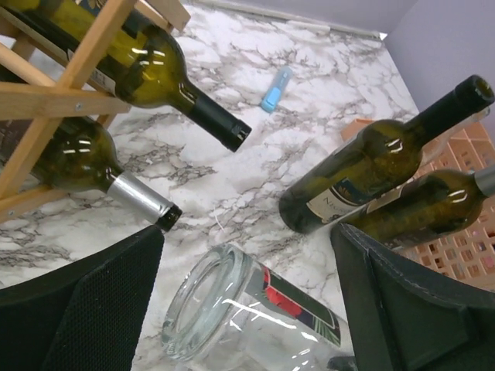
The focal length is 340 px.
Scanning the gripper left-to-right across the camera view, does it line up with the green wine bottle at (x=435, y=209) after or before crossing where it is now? After.
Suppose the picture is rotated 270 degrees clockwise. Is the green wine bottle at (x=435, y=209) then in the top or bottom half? Top.
